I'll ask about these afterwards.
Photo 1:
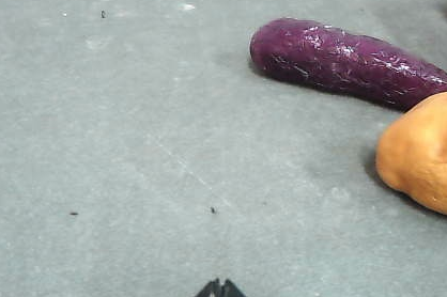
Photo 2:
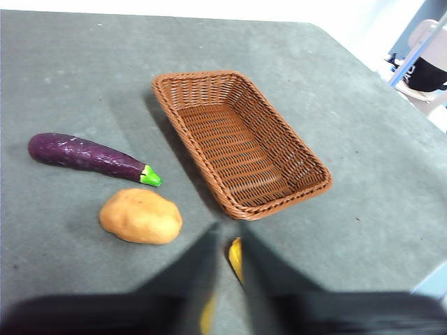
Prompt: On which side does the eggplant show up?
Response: left

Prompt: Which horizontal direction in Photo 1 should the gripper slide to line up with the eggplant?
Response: right

